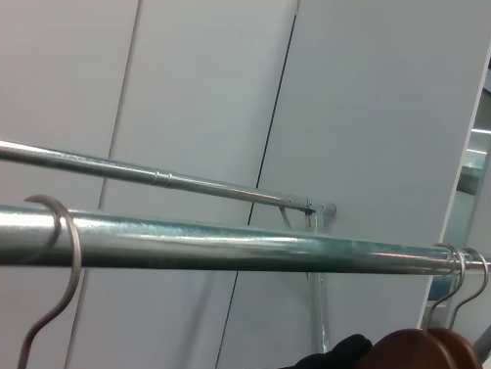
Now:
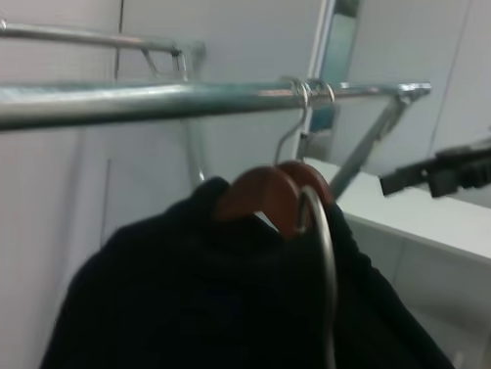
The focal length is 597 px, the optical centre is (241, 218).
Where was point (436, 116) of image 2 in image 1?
out of view
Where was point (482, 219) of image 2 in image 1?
out of view
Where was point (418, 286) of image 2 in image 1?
out of view
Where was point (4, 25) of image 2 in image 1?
[170, 177]
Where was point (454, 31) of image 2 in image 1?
out of view
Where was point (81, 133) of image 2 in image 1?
[210, 278]
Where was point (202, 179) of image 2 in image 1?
[326, 337]
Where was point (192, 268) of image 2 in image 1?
out of view
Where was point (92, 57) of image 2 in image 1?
[230, 210]
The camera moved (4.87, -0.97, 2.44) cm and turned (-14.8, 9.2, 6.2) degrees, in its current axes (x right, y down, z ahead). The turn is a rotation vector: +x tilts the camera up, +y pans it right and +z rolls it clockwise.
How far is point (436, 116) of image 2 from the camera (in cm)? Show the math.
In image 1: out of view, so can't triangulate
Depth ≈ 241.1 cm
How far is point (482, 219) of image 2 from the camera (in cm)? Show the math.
In image 1: out of view, so can't triangulate
Depth ≈ 199.2 cm
